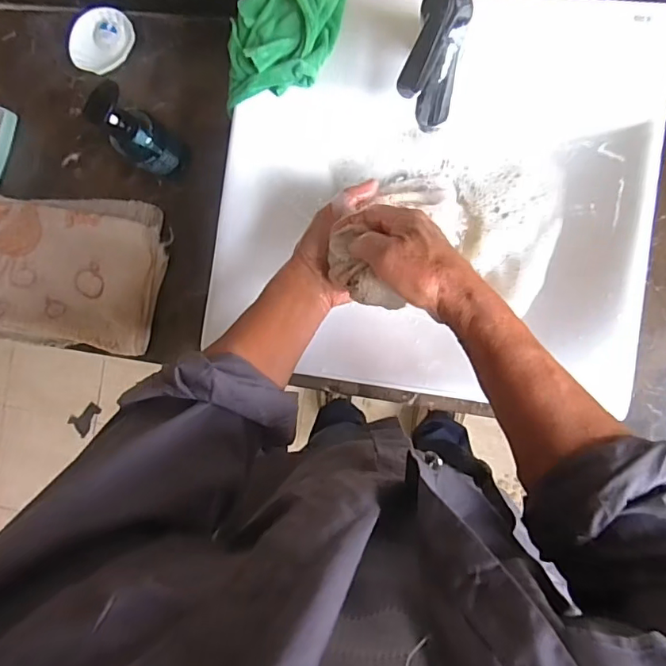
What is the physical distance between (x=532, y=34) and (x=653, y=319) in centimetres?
38.2

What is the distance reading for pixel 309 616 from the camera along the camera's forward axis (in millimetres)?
201

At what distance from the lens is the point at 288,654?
18.6 centimetres

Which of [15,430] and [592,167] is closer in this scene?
[592,167]

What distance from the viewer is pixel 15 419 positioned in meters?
1.848

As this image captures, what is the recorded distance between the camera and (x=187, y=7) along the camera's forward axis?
0.728m

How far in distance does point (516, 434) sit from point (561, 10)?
1.567 feet

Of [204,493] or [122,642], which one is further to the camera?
[204,493]

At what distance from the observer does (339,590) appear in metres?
0.218

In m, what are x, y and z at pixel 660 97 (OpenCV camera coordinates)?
(0.346, -0.250, 0.511)

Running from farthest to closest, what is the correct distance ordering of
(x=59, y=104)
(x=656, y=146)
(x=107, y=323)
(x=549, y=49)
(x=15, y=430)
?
1. (x=15, y=430)
2. (x=59, y=104)
3. (x=107, y=323)
4. (x=549, y=49)
5. (x=656, y=146)

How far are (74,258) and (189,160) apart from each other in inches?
8.95

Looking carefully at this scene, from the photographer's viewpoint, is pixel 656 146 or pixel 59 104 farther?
pixel 59 104

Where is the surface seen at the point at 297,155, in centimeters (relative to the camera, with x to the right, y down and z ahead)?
(-4.3, -22.2, 62.2)

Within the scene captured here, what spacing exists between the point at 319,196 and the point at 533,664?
1.779 ft

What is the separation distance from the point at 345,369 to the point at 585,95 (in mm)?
416

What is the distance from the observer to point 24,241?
0.800 metres

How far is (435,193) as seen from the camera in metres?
0.583

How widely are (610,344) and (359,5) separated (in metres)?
0.483

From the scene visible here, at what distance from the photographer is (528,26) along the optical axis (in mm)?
555

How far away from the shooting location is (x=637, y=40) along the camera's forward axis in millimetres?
514

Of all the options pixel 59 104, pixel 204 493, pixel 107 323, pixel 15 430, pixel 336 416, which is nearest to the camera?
pixel 204 493

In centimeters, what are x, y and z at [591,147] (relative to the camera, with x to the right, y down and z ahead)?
(29.4, -21.0, 55.3)
